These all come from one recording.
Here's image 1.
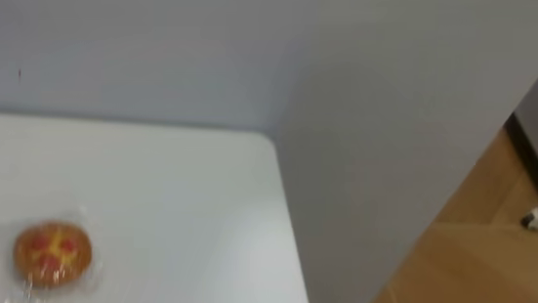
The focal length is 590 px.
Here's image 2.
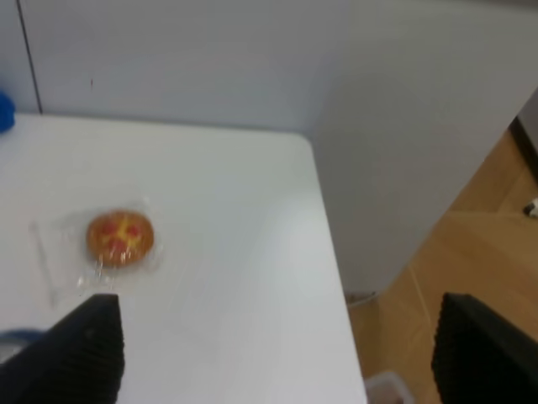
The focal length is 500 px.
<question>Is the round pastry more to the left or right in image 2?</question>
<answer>left</answer>
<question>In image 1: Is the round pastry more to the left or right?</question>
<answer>left</answer>
